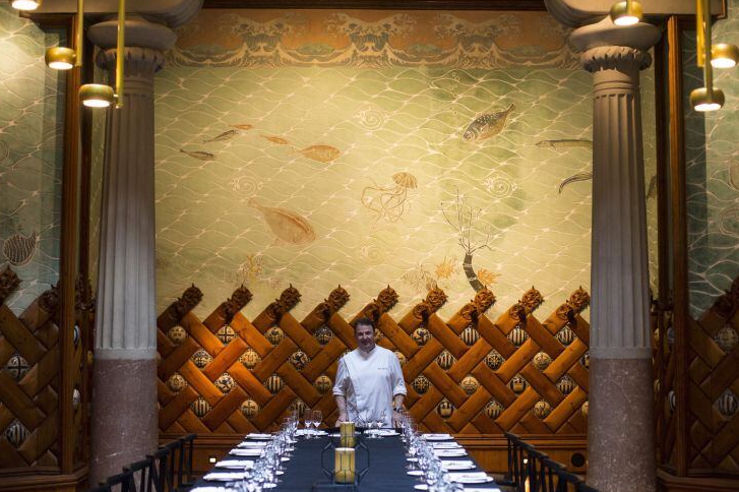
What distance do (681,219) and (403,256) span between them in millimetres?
2448

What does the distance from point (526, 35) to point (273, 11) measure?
2.18m

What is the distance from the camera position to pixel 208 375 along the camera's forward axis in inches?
322

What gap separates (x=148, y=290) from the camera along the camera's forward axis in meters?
6.73

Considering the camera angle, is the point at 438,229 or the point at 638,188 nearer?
the point at 638,188

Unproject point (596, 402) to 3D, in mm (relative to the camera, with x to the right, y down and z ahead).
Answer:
(1520, 1046, 6555)

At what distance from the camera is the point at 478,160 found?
8340mm

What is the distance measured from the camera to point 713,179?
269 inches

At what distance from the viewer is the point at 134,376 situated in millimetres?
6590

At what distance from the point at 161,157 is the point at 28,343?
2192mm

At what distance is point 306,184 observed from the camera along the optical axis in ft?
27.3

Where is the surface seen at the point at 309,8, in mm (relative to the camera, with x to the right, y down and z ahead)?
(-517, -2046, 8431)

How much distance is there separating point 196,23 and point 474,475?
520 centimetres

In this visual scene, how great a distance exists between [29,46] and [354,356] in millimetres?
3225

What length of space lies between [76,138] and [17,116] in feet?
1.63

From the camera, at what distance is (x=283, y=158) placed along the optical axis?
832 cm

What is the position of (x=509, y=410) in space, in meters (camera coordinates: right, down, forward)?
(1.16, 1.36, 8.11)

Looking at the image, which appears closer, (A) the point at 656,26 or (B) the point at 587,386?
(A) the point at 656,26

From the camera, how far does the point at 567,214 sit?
827 cm

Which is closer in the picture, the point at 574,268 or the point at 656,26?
the point at 656,26

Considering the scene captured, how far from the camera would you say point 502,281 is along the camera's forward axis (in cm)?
823
